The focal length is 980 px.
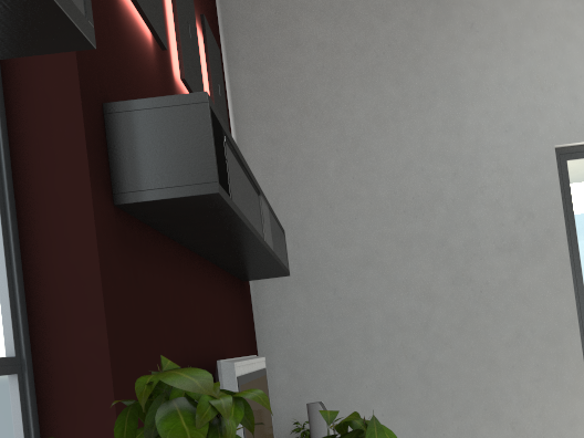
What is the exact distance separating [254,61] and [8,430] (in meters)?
4.95

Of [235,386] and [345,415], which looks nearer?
[235,386]

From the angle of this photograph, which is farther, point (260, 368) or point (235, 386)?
point (260, 368)

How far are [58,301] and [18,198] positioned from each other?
291 mm

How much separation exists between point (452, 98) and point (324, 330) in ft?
6.13

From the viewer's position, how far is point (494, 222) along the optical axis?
6821 millimetres

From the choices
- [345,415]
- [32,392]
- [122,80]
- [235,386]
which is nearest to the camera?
[32,392]

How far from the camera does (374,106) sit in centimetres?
697

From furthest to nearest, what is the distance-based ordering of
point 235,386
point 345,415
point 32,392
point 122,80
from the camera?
point 345,415 > point 235,386 > point 122,80 > point 32,392

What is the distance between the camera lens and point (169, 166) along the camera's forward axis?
9.53 feet

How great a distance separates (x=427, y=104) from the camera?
6950mm

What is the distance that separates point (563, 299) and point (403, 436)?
4.85ft

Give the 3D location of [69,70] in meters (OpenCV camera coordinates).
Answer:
(-0.59, -0.39, 2.70)

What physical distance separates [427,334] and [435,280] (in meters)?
0.38

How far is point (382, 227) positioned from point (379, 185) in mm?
297

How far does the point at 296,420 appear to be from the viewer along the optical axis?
6724mm

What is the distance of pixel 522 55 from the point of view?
6958mm

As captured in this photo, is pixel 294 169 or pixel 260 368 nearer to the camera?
pixel 260 368

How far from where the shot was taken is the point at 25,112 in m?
2.69

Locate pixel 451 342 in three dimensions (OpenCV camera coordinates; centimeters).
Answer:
(111, 86, 673)

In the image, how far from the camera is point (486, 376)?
6.69 m

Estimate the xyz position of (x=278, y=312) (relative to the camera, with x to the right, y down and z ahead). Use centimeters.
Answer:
(-9, 65, 683)

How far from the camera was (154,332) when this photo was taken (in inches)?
127
